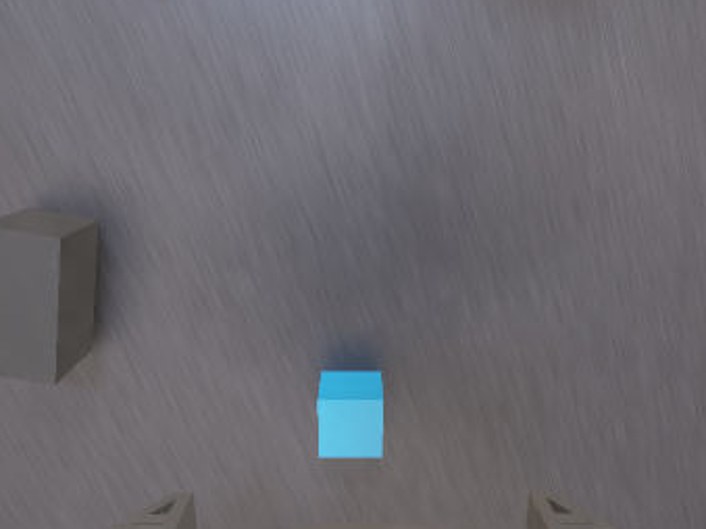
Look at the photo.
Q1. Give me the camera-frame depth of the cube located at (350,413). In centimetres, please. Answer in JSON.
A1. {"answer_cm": 18.9}

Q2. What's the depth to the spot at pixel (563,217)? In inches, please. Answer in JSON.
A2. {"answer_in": 7.6}

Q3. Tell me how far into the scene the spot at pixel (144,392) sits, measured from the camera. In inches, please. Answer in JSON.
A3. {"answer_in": 8.3}

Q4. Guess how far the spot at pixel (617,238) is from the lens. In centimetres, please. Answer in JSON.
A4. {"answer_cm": 19.4}

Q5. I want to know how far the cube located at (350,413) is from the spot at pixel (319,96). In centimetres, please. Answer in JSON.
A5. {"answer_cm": 9.7}

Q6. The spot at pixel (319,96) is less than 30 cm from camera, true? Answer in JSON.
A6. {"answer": true}

